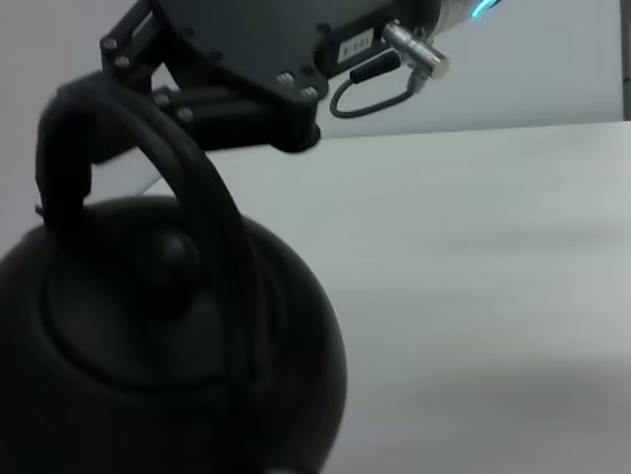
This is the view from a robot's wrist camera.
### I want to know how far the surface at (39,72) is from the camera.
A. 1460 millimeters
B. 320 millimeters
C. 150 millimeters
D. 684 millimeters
D

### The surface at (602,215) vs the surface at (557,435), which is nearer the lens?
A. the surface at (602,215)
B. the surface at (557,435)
B

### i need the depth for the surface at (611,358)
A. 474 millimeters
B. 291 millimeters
A

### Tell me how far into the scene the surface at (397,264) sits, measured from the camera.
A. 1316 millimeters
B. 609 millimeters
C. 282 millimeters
B

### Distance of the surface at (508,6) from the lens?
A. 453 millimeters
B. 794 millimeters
B

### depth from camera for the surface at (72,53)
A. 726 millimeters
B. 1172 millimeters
A

